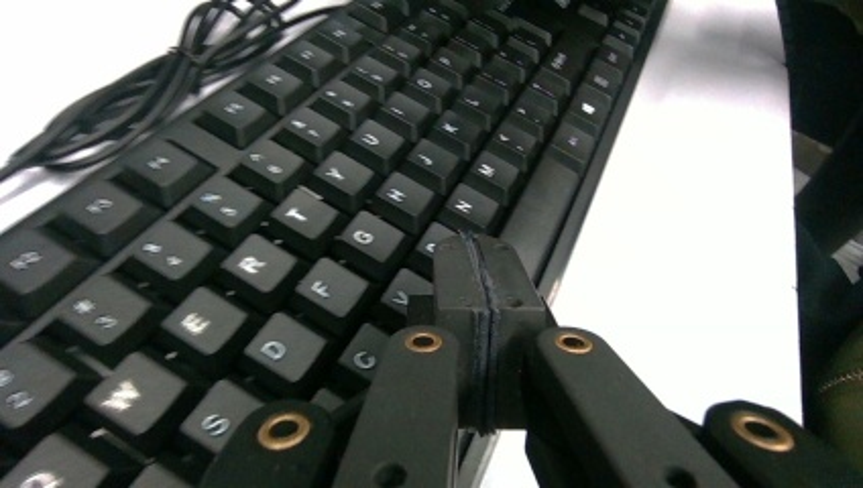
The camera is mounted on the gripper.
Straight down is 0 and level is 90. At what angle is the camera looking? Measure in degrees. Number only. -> 36
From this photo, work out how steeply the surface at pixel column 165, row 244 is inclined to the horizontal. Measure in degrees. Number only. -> 2
